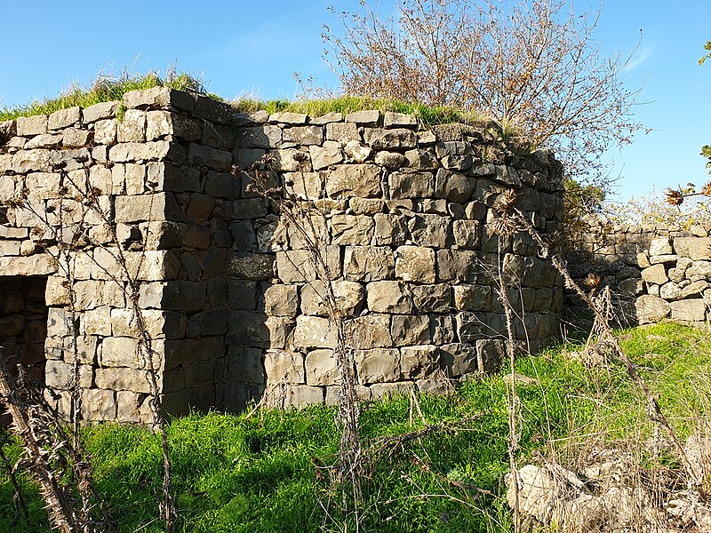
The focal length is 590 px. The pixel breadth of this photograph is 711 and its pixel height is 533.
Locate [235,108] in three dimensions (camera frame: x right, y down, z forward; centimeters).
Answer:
(-122, -160, 604)

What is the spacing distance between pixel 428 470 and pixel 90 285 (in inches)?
139

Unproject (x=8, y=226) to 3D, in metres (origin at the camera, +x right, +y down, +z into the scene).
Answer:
(-3.47, -0.40, 5.95)

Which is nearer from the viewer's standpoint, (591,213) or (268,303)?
(268,303)

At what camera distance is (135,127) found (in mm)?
5367

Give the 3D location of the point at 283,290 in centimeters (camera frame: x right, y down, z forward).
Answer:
(-67, 22, 561)

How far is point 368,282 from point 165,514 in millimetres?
2729

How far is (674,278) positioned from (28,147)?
7738mm

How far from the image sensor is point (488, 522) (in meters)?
3.35

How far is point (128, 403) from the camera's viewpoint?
5184 millimetres

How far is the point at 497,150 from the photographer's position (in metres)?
6.16

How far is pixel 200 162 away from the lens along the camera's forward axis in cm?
554

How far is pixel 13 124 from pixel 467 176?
4.66 meters

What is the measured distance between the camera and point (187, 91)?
5.61 m

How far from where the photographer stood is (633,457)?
135 inches

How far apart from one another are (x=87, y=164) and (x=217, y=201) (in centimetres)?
122

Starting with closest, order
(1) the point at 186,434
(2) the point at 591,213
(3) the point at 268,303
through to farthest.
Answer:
(1) the point at 186,434 < (3) the point at 268,303 < (2) the point at 591,213

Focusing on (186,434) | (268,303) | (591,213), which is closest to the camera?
(186,434)

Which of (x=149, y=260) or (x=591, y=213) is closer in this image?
(x=149, y=260)

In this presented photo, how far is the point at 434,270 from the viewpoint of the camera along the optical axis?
5.57 meters

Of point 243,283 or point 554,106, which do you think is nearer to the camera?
point 243,283

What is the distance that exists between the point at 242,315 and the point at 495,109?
7.57 meters

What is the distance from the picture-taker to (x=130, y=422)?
5168mm
